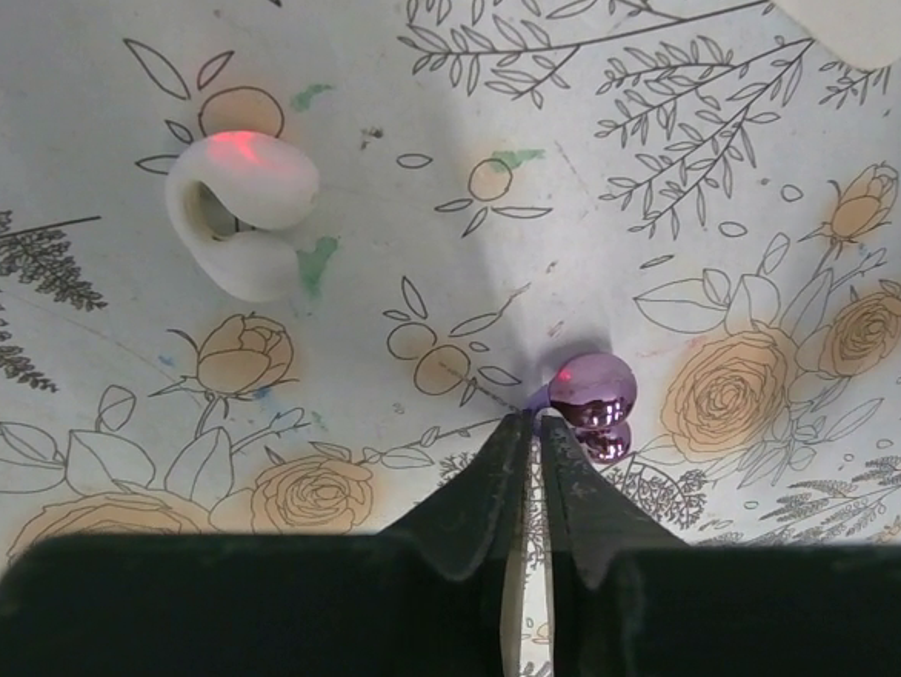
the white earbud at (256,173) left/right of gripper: left
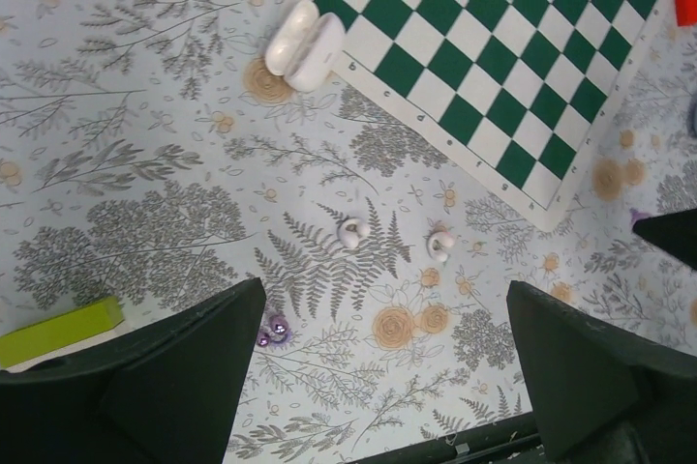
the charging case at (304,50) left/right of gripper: left
